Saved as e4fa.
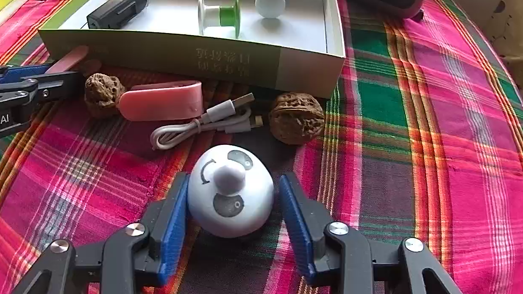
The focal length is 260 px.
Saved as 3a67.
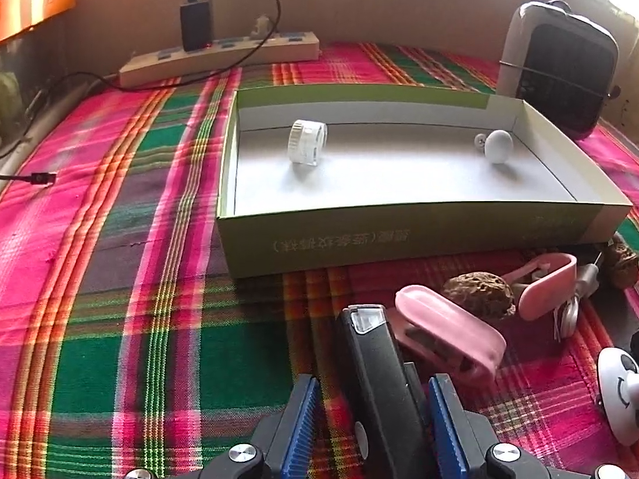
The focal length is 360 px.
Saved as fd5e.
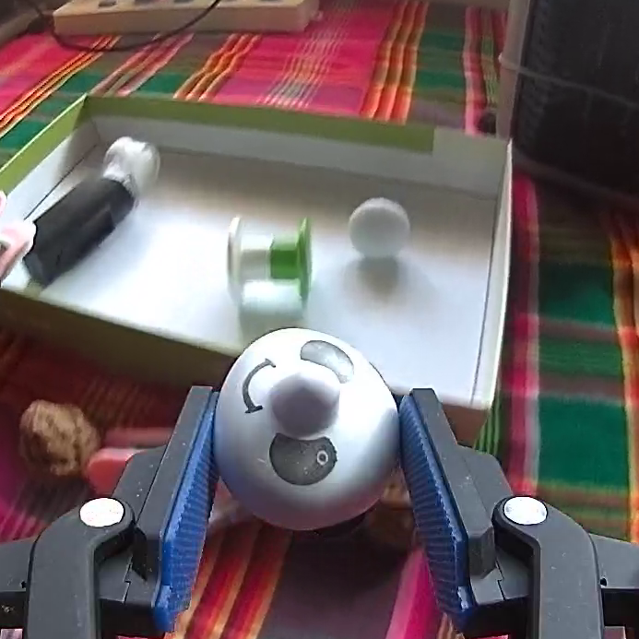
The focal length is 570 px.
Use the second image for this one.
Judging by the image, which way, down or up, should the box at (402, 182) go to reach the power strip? Up
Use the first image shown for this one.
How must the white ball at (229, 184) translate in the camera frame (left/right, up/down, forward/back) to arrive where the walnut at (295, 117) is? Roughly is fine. Right 32 millimetres, then up 26 millimetres, then forward 27 millimetres
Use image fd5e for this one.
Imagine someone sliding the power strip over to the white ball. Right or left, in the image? Right
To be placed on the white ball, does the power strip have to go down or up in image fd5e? Down
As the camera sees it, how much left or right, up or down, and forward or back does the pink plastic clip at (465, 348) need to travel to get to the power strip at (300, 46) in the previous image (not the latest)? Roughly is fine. Left 118 millimetres, then up 313 millimetres, then forward 227 millimetres
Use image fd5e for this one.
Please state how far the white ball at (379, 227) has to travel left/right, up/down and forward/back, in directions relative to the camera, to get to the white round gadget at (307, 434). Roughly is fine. Left 30 millimetres, then down 47 millimetres, then back 131 millimetres
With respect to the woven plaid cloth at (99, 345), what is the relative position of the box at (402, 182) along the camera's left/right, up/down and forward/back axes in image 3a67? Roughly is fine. Right 138 millimetres, then up 91 millimetres, then forward 89 millimetres
